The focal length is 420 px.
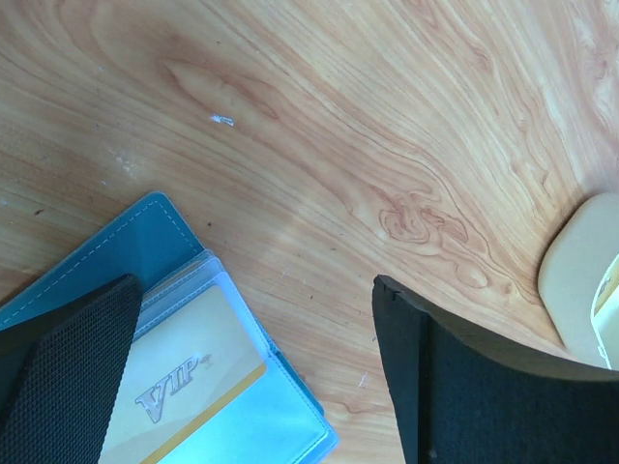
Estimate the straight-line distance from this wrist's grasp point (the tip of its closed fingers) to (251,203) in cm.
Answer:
3.9

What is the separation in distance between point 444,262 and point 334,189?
107mm

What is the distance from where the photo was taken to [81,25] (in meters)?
0.12

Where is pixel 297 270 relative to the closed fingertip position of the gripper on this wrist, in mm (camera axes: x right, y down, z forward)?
(14, -1, 50)

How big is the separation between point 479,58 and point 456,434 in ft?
0.64

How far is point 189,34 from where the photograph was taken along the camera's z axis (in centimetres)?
13.5

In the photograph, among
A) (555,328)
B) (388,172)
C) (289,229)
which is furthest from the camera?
(555,328)

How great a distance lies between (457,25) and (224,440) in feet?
0.74

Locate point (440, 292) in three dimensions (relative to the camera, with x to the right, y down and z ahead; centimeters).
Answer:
(8.3, 3.8, 27.3)

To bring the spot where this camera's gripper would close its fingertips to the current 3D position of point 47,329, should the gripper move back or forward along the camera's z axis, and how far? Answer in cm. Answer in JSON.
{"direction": "back", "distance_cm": 6.1}

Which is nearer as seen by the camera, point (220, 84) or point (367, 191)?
point (220, 84)

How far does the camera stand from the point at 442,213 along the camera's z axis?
0.24 meters

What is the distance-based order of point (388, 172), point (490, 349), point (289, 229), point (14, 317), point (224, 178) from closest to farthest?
point (490, 349)
point (14, 317)
point (224, 178)
point (289, 229)
point (388, 172)

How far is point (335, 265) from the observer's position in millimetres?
211

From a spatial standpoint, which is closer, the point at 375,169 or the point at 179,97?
the point at 179,97

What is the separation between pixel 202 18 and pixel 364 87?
77mm

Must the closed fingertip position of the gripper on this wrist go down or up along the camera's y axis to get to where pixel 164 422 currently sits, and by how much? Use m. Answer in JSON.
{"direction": "down", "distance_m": 0.058}

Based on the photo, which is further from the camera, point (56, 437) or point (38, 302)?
point (38, 302)

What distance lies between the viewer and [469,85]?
22.1cm

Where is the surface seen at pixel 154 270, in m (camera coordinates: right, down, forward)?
(-0.059, 0.014, 0.152)

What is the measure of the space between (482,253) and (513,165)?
0.06 metres

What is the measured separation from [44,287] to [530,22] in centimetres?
26.3

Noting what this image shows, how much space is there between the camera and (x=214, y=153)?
15.4 cm

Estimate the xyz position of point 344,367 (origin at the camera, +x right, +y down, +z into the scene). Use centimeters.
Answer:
(2.0, 7.9, 24.5)

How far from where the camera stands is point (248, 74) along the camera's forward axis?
0.15 m

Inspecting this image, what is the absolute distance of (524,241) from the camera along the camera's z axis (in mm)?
309

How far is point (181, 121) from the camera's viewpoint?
14.3cm
